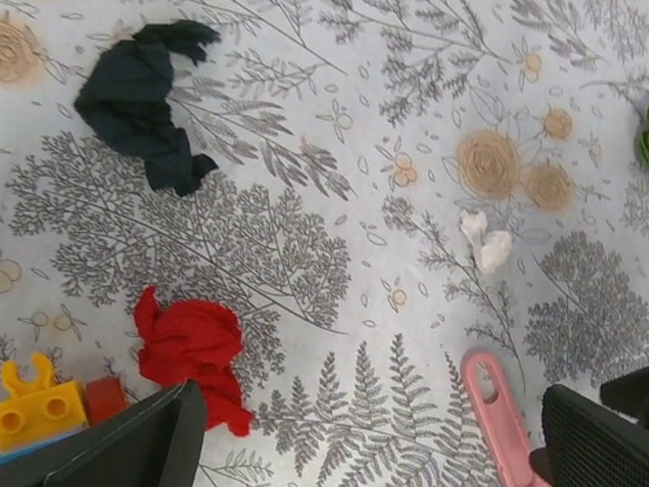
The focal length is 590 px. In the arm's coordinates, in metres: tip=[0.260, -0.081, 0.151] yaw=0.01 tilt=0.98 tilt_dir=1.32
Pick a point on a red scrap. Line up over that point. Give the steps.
Red scrap: at (191, 332)
Where the gripper would land: (266, 373)
Offset right in the picture ≈ -0.037 m
Offset up in the picture ≈ 0.018 m
Picture right, in the arm's axes = (cos(yaw), sin(yaw)) = (cos(0.01), sin(0.01)) = (1.000, 0.010)
Picture up, in the arm's axes = (-sin(yaw), cos(yaw)) = (-0.010, 1.000)
Move = offset right × picture right + offset up × picture up = -0.037 × (1.000, 0.010) + 0.018 × (-0.010, 1.000) = (-0.037, 0.018) m
Target = tip + move = (0.260, -0.081) + (-0.037, 0.018) = (0.223, -0.063) m
Length of the move = √((-0.037)² + 0.018²) = 0.041 m
Lined up already (within 0.02 m)? 0.041 ≥ 0.02, so no
